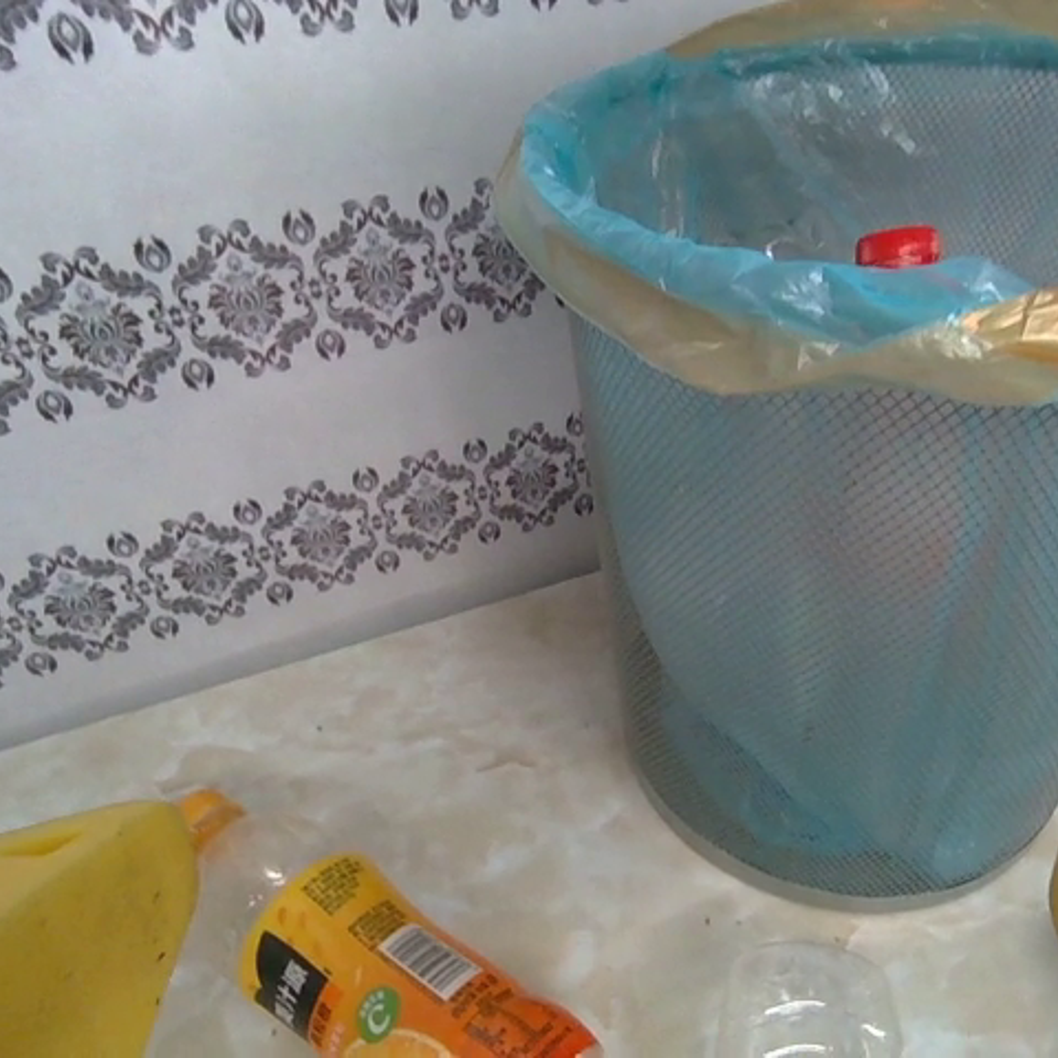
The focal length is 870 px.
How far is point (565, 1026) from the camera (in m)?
0.287
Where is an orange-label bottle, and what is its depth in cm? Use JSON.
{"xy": [400, 979], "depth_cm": 29.2}
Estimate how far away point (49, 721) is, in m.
0.457
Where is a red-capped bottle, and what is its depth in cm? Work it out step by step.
Location: (898, 250)
Edge pixels: (856, 246), (940, 246)
Size in pixels = 940 - 856 = 84 px
Physical size: about 3.1 cm
Depth = focal length * physical size / size in pixels = 870 * 3.1 / 84 = 32.1 cm
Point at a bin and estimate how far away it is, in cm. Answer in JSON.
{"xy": [920, 618], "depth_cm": 25.4}
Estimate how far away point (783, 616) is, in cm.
26.8
